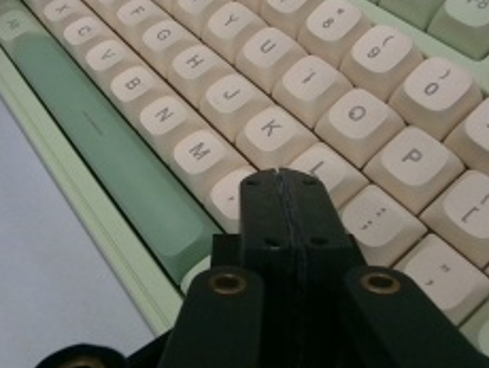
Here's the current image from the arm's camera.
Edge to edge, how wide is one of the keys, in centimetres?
1.7
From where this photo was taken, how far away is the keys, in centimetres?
11.6
